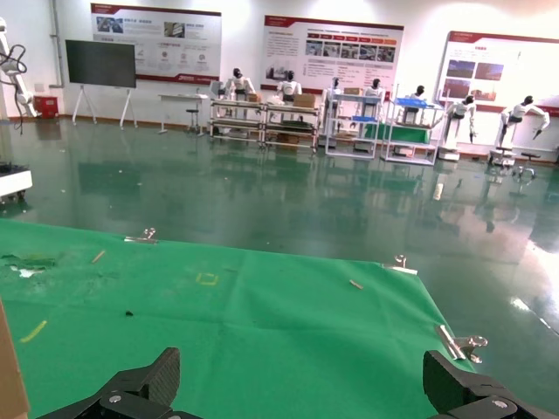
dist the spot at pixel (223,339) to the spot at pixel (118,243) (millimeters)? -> Around 393mm.
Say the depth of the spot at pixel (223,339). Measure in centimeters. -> About 49.5cm from the camera.
